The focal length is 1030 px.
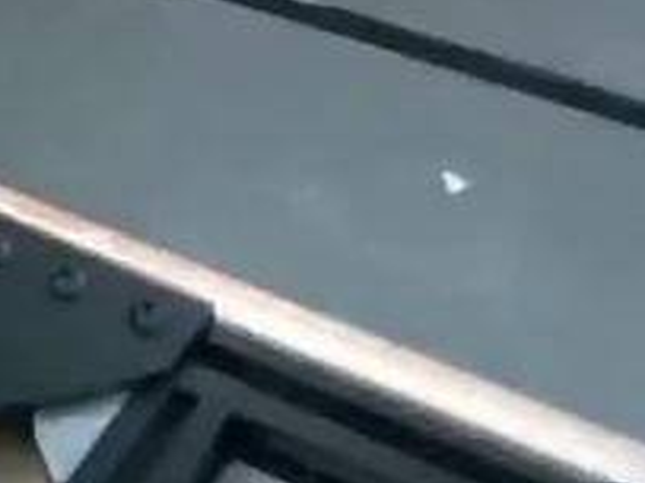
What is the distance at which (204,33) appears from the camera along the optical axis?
66.26 inches

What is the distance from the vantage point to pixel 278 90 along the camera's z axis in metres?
1.591

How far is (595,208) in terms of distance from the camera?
57.64 inches

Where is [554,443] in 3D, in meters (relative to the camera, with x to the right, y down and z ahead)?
(0.047, 0.041, 0.213)

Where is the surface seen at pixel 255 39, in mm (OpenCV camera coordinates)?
(-111, -316, 1677)

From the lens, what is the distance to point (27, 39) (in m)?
1.647

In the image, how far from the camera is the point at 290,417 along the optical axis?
204 mm

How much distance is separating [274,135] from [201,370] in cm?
132.6

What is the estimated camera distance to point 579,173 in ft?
4.947

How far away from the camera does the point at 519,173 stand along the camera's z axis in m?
1.499

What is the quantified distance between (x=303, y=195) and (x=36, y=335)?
1236 mm

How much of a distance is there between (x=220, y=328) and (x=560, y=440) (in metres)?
0.074

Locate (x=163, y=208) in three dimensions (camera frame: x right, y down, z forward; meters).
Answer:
(-0.219, -0.044, 1.406)

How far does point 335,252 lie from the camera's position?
1370mm

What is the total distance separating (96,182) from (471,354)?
1.848 ft

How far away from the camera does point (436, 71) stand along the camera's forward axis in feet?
5.411
